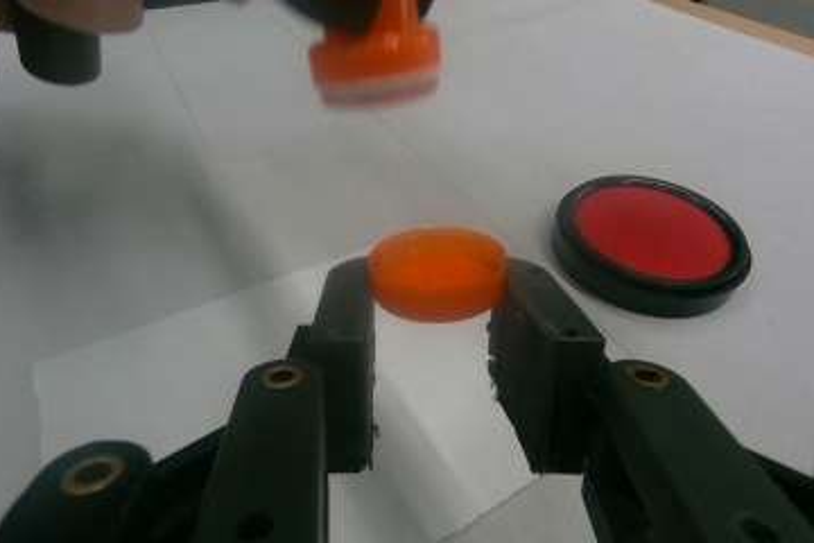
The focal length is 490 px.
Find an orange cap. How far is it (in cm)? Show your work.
Pixel: (376, 66)
Endpoints: (310, 63), (437, 41)
Size in pixels = √((437 − 310)² + (63 − 41)²) = 129 px
Actual size ≈ 2.4 cm
Distance from the camera = focal length × actual size / size in pixels = 490 × 2.4 / 129 = 9.1 cm
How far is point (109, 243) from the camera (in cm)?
19.9
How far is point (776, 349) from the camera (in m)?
0.160
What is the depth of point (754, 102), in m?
0.282
